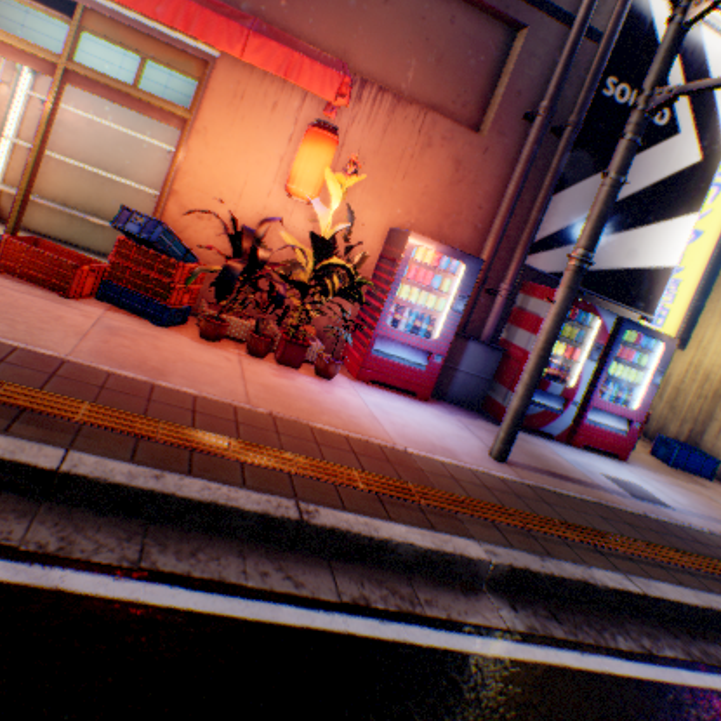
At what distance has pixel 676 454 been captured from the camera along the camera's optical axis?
1010 cm

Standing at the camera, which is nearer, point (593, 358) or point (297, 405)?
point (297, 405)

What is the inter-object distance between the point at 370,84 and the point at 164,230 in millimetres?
3434

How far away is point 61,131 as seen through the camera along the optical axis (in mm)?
7914

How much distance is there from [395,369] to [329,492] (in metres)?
3.60

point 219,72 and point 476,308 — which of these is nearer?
point 219,72

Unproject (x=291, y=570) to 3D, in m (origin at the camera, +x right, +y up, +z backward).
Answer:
(-0.39, -1.17, -3.29)

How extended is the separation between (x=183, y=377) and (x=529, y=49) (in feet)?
21.5

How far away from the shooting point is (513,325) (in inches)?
332

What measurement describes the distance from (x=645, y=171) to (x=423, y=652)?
7.94m

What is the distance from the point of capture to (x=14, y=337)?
4406 millimetres

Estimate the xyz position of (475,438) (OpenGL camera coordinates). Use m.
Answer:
(1.38, -0.91, -6.86)

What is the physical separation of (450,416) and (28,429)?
5.30 metres

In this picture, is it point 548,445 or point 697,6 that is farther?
point 548,445

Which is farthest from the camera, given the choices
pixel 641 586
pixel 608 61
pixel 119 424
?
pixel 608 61

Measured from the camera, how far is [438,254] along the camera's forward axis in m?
7.25

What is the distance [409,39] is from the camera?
729 cm

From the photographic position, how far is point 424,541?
3813 mm

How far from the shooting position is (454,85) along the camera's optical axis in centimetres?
764

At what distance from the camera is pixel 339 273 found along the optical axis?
24.3 ft

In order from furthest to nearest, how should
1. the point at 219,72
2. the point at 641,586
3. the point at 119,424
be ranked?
the point at 219,72 → the point at 641,586 → the point at 119,424

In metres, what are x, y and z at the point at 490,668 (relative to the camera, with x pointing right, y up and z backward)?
(0.70, -1.63, -3.20)

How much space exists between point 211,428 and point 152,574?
4.80ft
